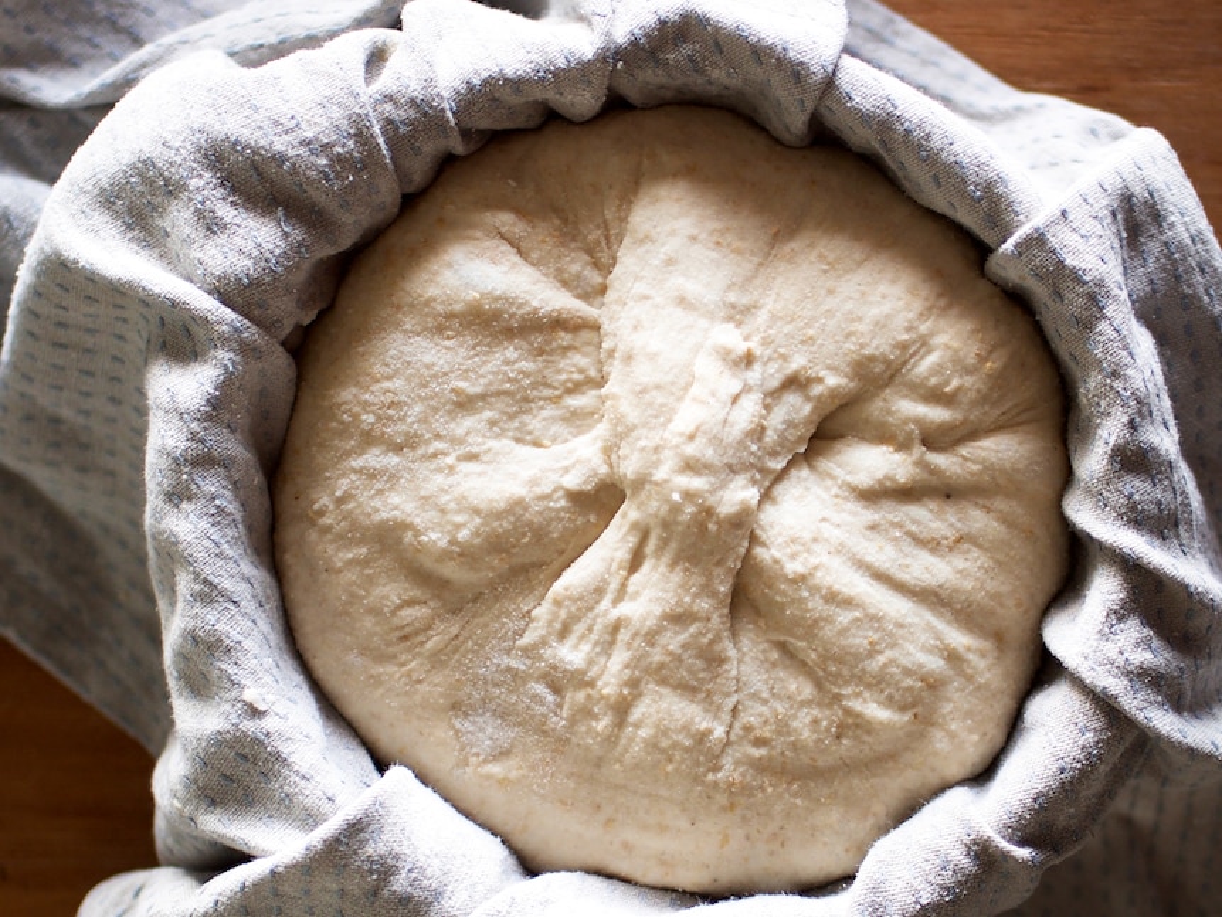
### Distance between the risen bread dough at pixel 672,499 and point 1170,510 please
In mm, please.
Approximately 133mm

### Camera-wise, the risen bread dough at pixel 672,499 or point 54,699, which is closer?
The risen bread dough at pixel 672,499

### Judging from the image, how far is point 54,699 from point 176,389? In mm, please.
Approximately 159mm

